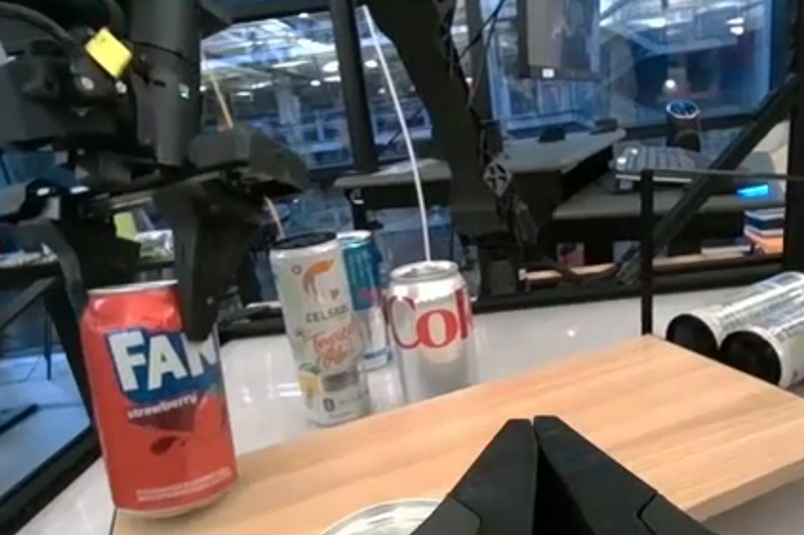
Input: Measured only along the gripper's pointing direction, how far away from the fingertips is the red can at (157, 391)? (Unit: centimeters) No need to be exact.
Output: 19 cm
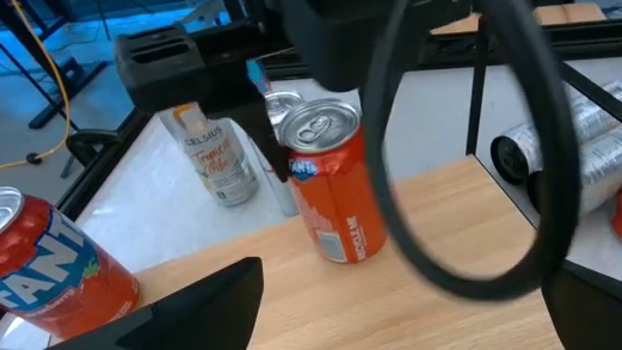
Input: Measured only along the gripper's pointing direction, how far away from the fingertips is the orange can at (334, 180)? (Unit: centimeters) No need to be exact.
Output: 14 cm
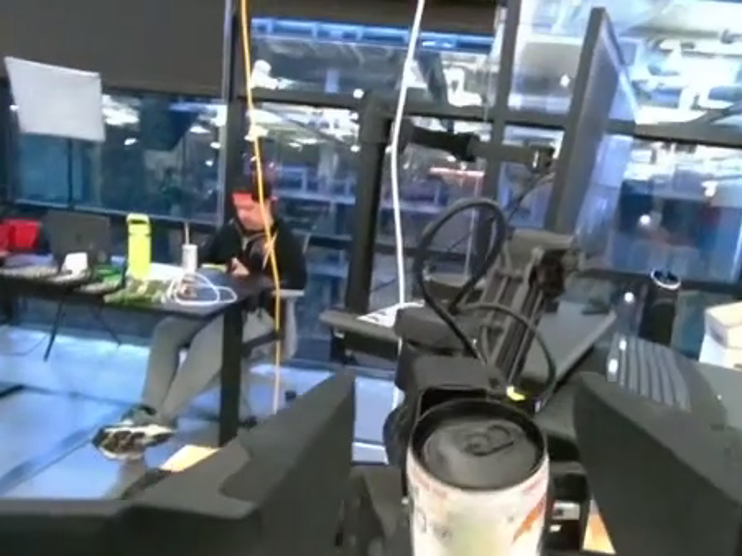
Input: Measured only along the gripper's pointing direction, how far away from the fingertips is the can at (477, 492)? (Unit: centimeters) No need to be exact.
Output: 6 cm
